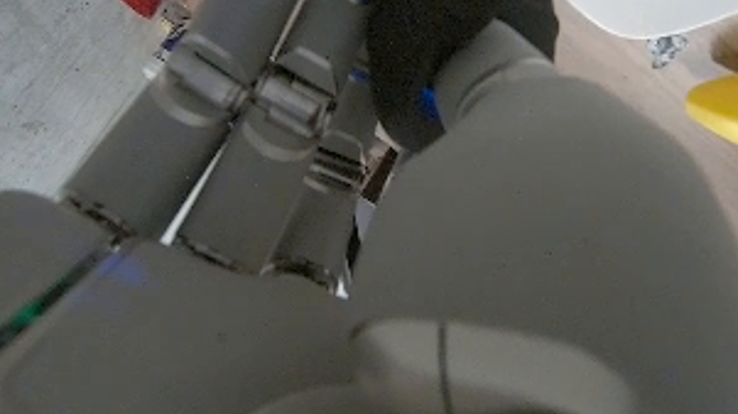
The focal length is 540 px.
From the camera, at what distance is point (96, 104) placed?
1.330 metres

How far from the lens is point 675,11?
20.6 cm

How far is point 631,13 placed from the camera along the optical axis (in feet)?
0.718

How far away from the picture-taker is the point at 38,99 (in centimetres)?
101.0

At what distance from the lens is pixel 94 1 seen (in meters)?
0.954

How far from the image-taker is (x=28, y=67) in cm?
89.6
